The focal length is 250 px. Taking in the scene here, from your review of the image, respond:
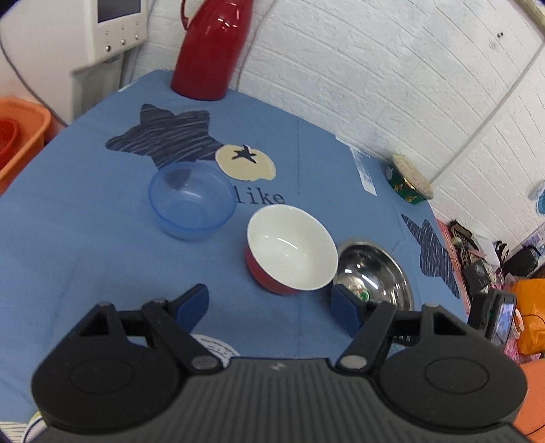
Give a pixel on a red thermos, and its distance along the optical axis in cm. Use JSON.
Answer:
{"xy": [211, 47], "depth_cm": 40.3}

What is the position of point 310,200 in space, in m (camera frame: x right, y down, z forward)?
(0.048, -0.044, 0.421)

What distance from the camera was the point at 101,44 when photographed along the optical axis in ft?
0.973

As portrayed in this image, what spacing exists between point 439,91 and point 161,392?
75.9 centimetres

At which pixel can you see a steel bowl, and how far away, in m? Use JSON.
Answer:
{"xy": [374, 272], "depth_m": 0.344}

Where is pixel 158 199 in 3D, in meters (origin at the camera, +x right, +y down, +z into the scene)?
(-0.144, -0.032, 0.272)

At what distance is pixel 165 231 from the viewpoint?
0.887 feet

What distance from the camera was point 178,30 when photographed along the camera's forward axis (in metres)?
0.443

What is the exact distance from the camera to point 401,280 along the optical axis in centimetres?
33.7

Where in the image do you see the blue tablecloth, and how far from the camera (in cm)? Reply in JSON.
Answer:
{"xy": [85, 238], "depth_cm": 21.6}

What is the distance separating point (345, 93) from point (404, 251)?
40.6cm

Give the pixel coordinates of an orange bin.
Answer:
(20,136)

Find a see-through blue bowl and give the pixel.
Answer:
[191, 201]

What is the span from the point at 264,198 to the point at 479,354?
344 mm

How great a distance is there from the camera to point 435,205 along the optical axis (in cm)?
80.3

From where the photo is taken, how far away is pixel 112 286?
0.206 metres

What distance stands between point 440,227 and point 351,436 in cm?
97.4

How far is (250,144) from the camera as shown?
0.447 meters

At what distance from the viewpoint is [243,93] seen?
582 millimetres

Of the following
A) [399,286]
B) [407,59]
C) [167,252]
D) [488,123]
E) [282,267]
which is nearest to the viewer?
[167,252]

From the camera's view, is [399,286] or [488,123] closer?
[399,286]

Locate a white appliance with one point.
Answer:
[102, 30]

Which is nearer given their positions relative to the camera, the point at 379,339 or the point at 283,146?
the point at 379,339
